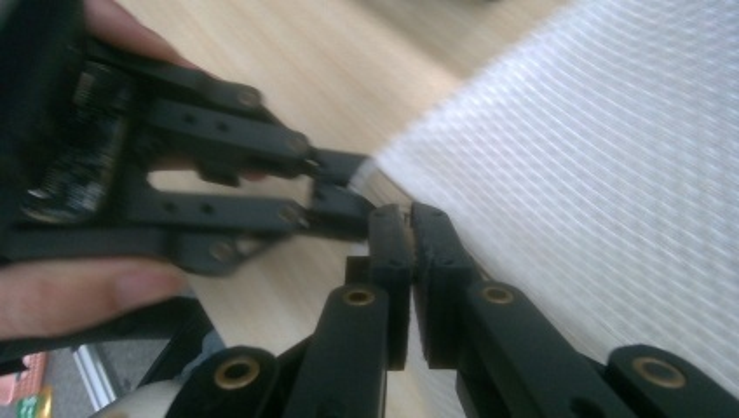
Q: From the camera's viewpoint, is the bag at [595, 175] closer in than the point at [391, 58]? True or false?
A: true
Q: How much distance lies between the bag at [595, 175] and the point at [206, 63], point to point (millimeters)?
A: 234 millimetres
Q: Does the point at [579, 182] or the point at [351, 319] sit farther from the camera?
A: the point at [579, 182]
